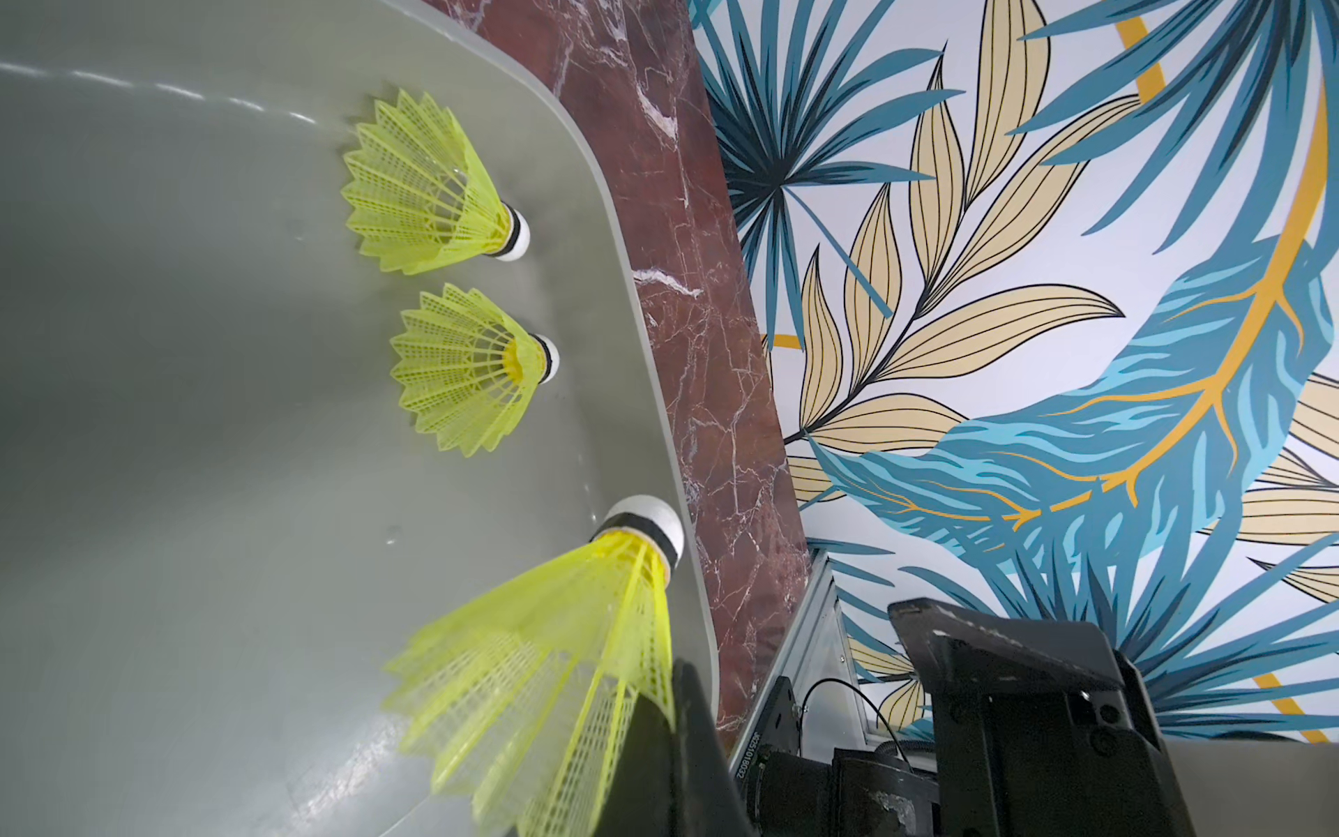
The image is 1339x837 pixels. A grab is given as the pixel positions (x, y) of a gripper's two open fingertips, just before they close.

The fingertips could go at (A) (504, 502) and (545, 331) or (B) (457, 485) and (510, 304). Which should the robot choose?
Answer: B

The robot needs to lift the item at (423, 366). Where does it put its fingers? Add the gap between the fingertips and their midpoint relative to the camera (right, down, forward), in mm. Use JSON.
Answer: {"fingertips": [[488, 484], [493, 293]], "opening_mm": 87, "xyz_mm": [-83, -14, 222]}

